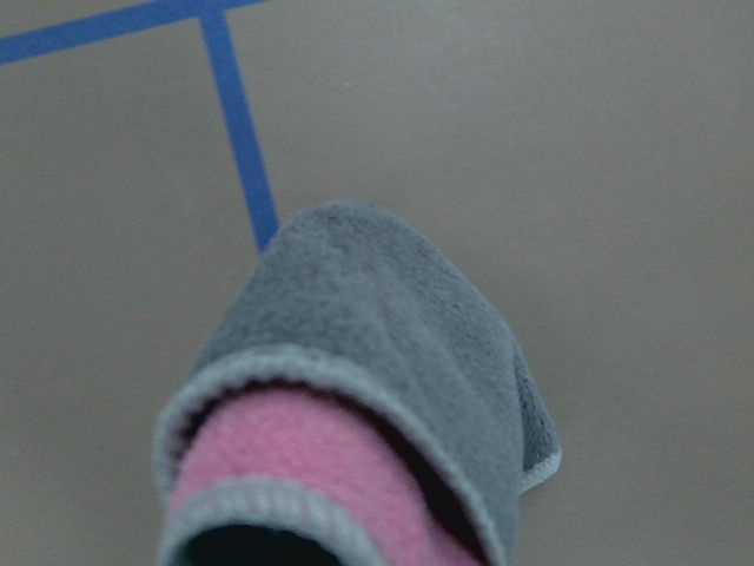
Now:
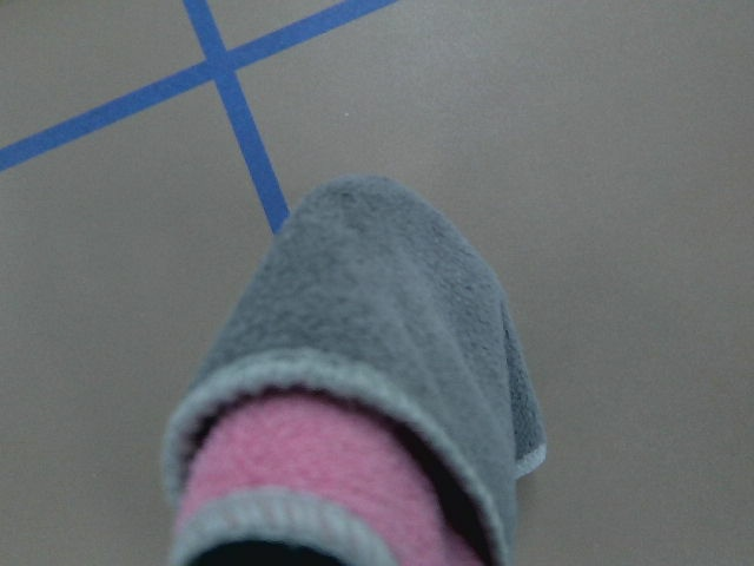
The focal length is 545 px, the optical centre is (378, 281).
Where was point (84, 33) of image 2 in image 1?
out of view
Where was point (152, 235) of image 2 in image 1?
[105, 188]
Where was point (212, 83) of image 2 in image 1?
[196, 20]
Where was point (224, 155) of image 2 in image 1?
[200, 108]
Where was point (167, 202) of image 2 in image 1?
[127, 153]
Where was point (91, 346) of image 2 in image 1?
[19, 306]
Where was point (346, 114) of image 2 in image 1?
[347, 85]
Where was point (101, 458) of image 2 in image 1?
[19, 434]
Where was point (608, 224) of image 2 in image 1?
[610, 252]
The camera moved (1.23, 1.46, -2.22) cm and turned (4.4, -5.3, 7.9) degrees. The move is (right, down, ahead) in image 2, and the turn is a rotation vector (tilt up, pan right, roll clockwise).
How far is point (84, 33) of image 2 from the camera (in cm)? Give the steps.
In image 1: out of view, so can't triangulate
Depth by eye ≈ 24.9 cm
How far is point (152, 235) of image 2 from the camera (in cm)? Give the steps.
In image 1: (105, 188)
Lens distortion: small
Without the rotation = (105, 188) rotated by (-4.4, 5.3, -7.9) degrees = (160, 266)
Shift in y = 266 − 235 = 31 px
Pixels from centre = 266 − 281 = -15 px
Depth = (focal length × move down − pixels from centre × move ahead) / shift = (545 × 1.46 − (-15) × (-2.22)) / 31 = (795.7 − 33.3) / 31 = 762.4 / 31 = 24.6 cm
